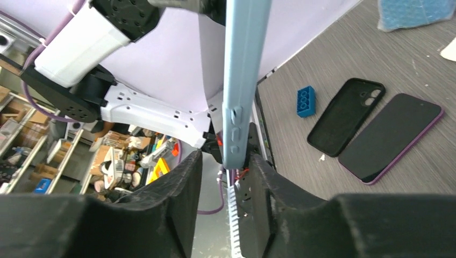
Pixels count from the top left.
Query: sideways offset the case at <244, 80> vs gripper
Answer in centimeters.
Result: right 0.8
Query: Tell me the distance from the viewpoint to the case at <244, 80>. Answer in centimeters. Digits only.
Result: 7.9
